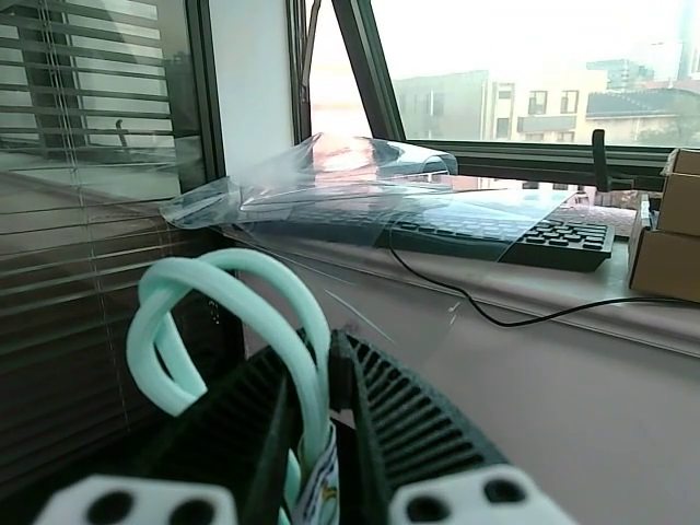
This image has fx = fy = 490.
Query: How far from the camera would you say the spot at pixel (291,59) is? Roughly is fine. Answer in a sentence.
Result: In camera coordinates, the spot at pixel (291,59) has a depth of 97 cm.
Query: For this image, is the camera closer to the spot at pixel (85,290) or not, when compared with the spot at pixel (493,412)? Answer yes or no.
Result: no
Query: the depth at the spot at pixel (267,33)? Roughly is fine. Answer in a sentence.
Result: The estimated depth of the spot at pixel (267,33) from the camera is 91 cm.
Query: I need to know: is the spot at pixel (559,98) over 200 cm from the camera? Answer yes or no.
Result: no
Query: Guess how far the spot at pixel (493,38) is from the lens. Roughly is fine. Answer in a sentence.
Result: The camera sees the spot at pixel (493,38) at a depth of 90 cm.
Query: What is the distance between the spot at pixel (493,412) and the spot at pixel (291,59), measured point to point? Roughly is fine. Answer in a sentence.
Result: The spot at pixel (493,412) and the spot at pixel (291,59) are 76 cm apart.
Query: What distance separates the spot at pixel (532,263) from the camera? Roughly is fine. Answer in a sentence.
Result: The estimated depth of the spot at pixel (532,263) from the camera is 54 cm.
